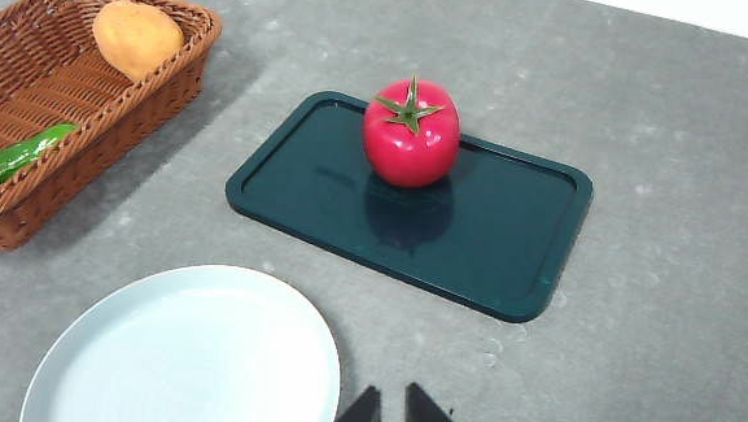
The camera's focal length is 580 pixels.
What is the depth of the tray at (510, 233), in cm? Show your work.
Physical size ≈ 26.9 cm
Opposite edges: (268, 138), (568, 256)
Size in the image = √((568 − 268)² + (256 − 138)²) = 322 px
Depth = focal length × physical size ÷ size in the image = 580 × 26.9 ÷ 322 = 48.5 cm
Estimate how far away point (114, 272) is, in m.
0.43
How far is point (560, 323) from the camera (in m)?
0.40
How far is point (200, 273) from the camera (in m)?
0.41
